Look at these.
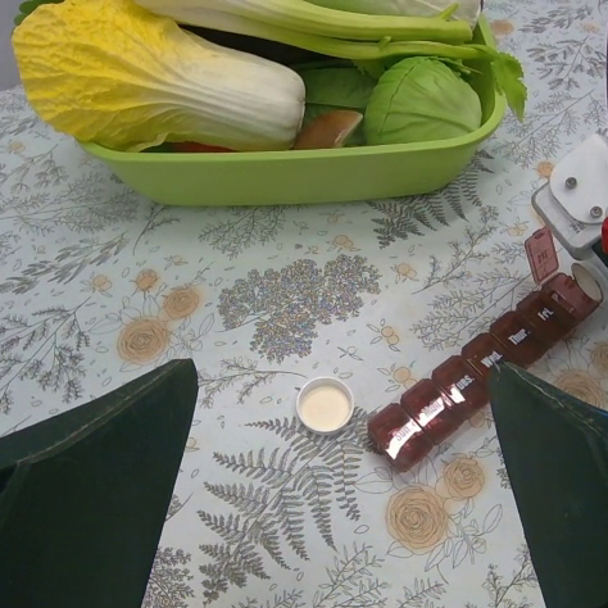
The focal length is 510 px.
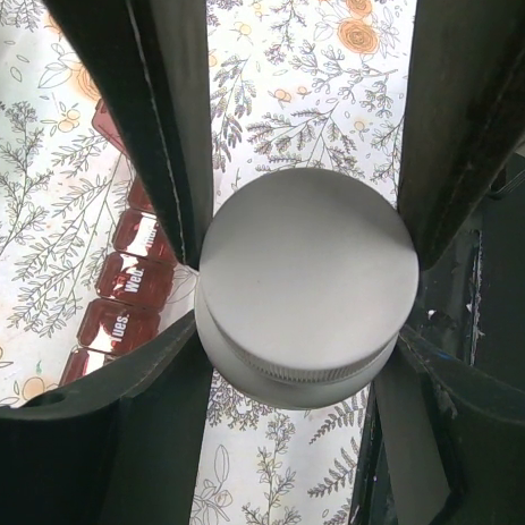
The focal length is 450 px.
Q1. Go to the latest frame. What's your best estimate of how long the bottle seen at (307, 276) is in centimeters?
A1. Somewhere around 5.5 cm.

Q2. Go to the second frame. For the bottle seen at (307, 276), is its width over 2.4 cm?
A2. Yes.

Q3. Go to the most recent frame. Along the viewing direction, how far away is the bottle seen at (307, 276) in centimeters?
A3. It's 8.0 cm away.

